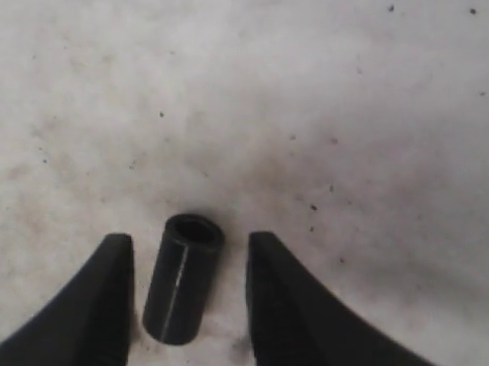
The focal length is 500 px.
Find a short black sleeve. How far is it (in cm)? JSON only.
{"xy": [182, 277], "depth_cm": 14.5}
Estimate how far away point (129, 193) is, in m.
0.157
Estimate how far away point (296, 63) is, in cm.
13.8
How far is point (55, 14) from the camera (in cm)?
14.6
